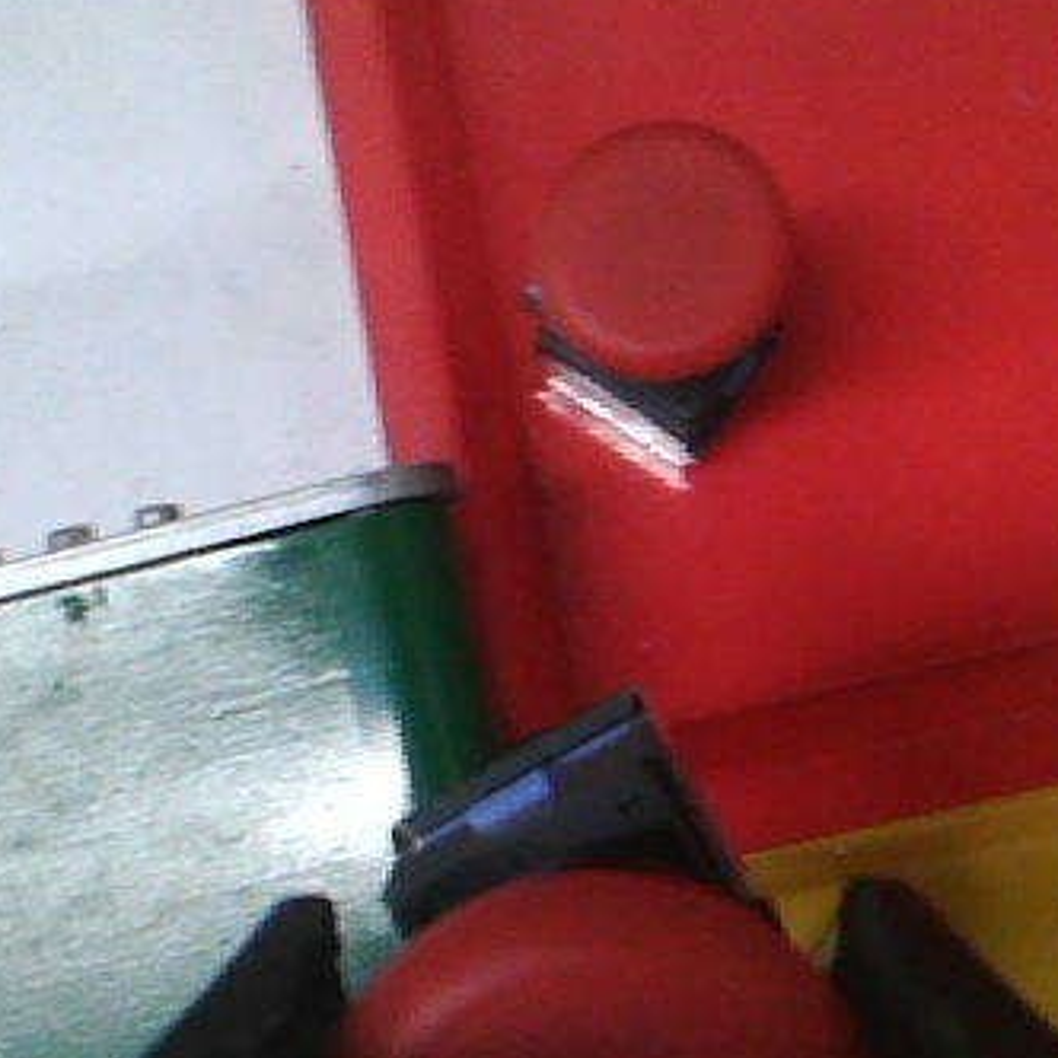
the red button @ x=667, y=231 span across = 0.04 m
